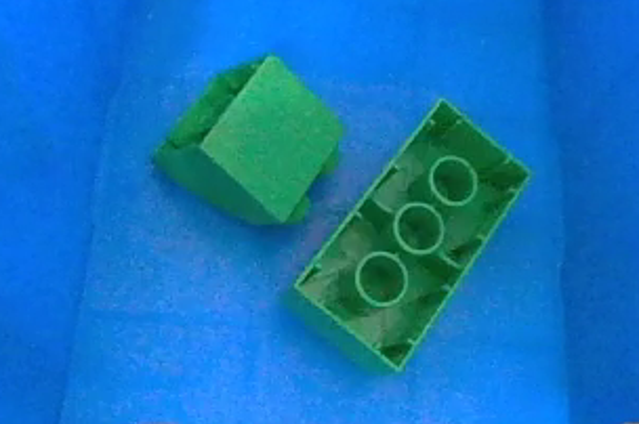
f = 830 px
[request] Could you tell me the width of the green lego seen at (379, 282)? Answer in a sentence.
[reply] It's about 1.2 in across.
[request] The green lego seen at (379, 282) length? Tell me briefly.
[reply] Approximately 2.6 in.
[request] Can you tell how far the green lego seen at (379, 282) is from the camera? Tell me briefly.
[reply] 8.1 in from the camera.
